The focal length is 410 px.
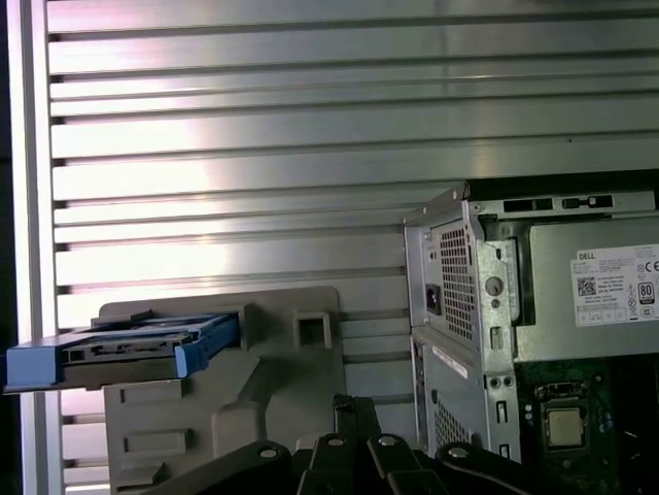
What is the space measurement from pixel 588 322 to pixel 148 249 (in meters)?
0.352

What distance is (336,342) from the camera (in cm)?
37.5

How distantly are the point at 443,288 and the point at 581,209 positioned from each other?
12.0cm

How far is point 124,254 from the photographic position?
379 mm

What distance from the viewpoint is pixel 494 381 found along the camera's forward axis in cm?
20.8

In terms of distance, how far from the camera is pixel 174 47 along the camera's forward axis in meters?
0.385

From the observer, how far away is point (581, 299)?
0.740 feet

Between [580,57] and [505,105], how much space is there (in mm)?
91

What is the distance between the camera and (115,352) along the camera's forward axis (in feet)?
0.735

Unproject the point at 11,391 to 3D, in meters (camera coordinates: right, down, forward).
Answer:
(-0.170, 0.074, 0.215)

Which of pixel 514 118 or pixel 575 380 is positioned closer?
pixel 575 380

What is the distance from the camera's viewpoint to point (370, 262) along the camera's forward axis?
0.383 meters

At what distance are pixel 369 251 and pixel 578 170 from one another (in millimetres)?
219

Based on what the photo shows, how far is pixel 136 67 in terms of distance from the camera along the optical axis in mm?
384

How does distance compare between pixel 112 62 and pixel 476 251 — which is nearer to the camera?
pixel 476 251

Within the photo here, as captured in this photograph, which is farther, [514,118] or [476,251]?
[514,118]

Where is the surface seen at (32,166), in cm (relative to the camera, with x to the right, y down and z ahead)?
(-28.0, -8.1, 37.9)

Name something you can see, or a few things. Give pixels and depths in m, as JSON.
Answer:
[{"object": "disk", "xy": [125, 352], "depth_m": 0.224}]
